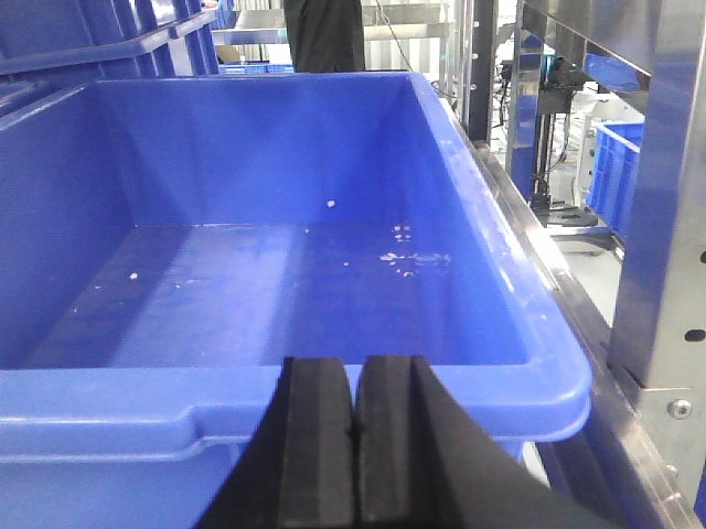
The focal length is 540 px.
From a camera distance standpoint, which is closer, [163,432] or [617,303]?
[163,432]

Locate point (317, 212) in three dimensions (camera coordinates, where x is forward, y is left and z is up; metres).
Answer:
(0.616, 0.039, 0.039)

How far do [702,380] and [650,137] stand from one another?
0.15 metres

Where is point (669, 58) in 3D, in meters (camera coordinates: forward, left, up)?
(0.278, -0.160, 0.095)

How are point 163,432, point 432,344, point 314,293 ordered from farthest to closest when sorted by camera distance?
point 314,293, point 432,344, point 163,432

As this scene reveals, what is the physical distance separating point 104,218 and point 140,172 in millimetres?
72

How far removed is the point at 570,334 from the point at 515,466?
4.14 inches

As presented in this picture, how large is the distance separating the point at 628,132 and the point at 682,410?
0.76 m

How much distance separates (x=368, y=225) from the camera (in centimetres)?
61.1

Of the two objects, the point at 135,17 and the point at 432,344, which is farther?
the point at 135,17

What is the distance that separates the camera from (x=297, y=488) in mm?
74

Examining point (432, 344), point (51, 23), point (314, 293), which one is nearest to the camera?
point (432, 344)

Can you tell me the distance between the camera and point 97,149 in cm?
55.1

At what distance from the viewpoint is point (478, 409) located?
14.1 cm

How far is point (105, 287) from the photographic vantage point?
1.687ft

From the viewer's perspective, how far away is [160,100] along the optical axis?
1.860 ft

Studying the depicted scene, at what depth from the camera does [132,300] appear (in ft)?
1.62

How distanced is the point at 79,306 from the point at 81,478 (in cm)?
36.4

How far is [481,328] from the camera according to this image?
238 millimetres

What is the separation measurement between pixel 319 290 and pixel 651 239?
281 millimetres

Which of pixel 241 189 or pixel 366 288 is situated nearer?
pixel 366 288

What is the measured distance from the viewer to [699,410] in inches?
12.92

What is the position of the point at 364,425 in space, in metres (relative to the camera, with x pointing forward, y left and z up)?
(0.090, -0.002, -0.030)
